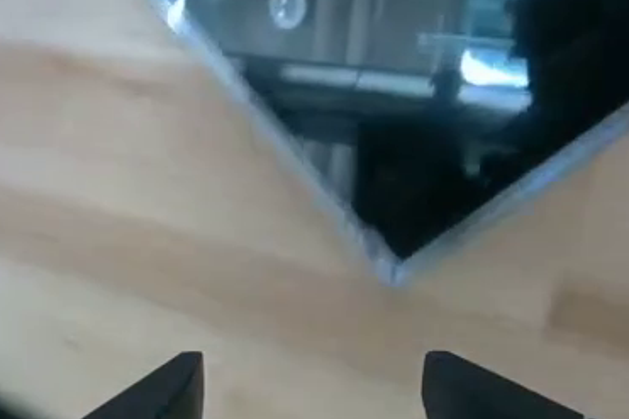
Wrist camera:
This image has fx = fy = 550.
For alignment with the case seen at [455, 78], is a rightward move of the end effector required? yep
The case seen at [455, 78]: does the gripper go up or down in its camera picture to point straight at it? up
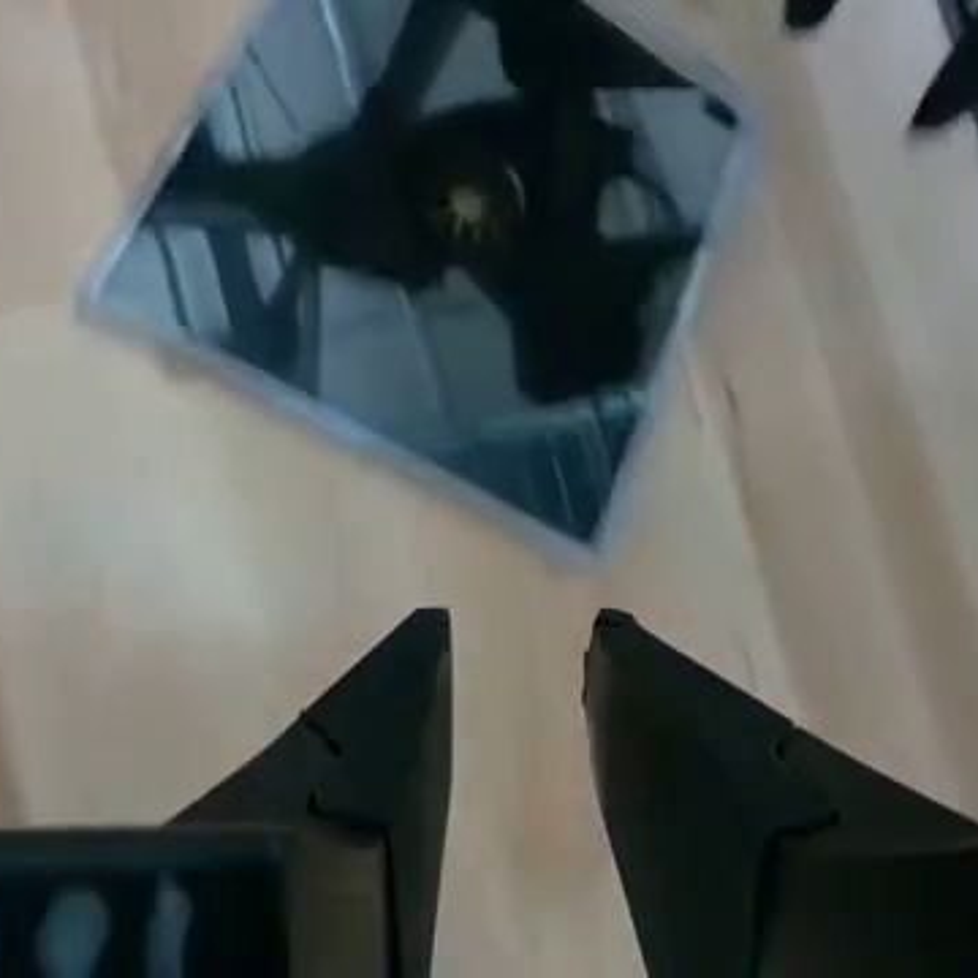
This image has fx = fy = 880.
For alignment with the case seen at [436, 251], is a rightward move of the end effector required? nope
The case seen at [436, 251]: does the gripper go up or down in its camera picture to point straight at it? up
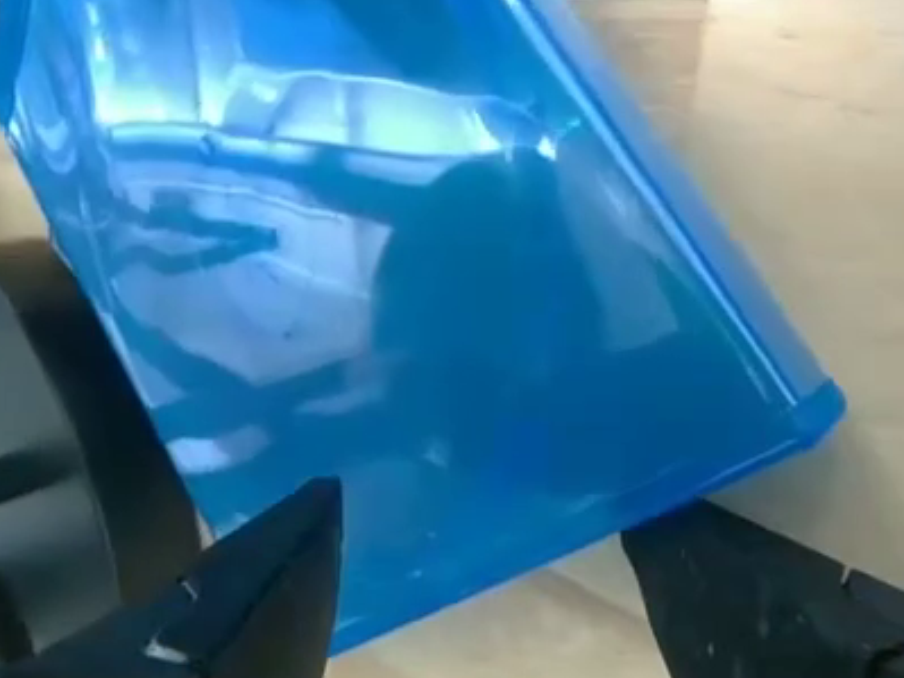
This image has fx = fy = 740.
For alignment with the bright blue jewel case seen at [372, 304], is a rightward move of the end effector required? nope
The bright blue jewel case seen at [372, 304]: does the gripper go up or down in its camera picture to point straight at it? up
